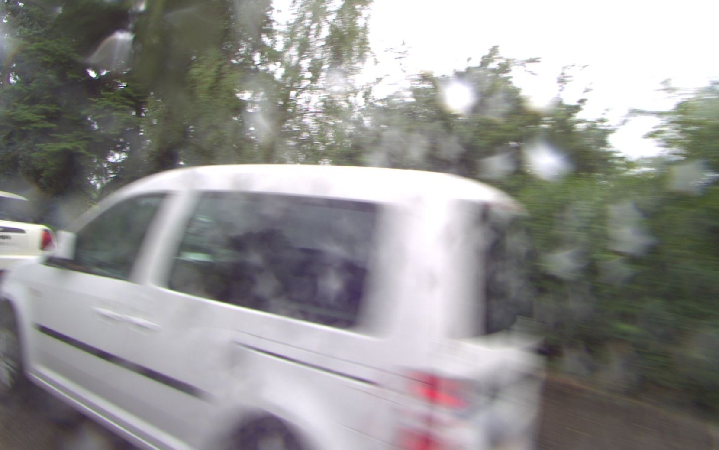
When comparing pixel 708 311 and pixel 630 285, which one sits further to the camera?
pixel 630 285

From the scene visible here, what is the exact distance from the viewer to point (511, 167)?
8292 millimetres

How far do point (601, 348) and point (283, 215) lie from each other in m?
4.46

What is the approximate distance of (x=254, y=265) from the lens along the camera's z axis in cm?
210

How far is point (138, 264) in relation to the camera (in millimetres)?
2331

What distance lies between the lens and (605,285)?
4.82 metres

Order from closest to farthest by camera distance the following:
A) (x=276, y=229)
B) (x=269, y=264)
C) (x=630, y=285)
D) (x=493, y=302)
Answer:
(x=269, y=264)
(x=276, y=229)
(x=493, y=302)
(x=630, y=285)

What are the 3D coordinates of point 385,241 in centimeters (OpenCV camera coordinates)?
(10, 6, 169)

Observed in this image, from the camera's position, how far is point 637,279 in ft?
15.1

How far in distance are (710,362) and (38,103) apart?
15640 millimetres

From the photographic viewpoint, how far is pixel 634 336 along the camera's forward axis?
177 inches

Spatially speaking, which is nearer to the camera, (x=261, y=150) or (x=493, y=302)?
(x=493, y=302)

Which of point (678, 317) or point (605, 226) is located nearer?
point (678, 317)

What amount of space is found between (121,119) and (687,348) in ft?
38.1

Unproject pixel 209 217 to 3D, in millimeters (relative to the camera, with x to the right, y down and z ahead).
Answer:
(-802, -39, 2331)

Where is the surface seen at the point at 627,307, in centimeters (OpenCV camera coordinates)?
(300, 89, 464)

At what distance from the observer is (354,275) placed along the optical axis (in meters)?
2.18

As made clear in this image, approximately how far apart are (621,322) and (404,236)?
13.8 feet

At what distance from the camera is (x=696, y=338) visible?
411 centimetres

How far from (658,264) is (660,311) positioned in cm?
58

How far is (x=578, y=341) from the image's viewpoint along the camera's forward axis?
16.4 ft

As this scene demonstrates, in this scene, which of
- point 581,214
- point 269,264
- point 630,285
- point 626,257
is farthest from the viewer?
point 581,214

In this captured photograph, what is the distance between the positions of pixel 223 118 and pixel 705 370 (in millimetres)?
9664
